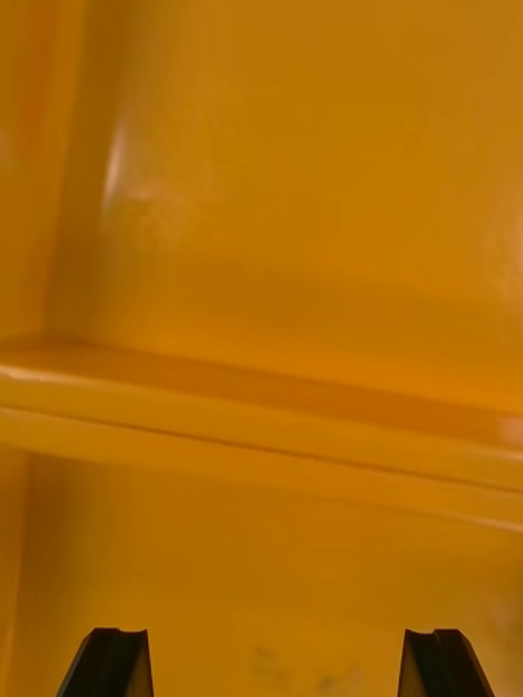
If you stretched a string from pixel (61, 587) straight to pixel (150, 247), how long would it be (inches)? Digits only.
Answer: 6.8
Is it pixel (61, 587) or pixel (178, 377) that's closer to the camera?
Answer: pixel (178, 377)
how far between pixel (178, 377) and pixel (295, 625)
Report lengths in inches. Digits only.
Answer: 5.6
Between pixel (338, 546) and pixel (433, 529), what's the distance (inches)? Digits only.
Answer: 1.9
So how far away from us is pixel (338, 546) in this picture (inches)? Digits only.
Answer: 10.6
Pixel (433, 529): more than 7 in from the lens or not? True or false?
Answer: true
How far does pixel (161, 519) lie from the point of view of this shot (inches)? Digits only.
Answer: 10.6
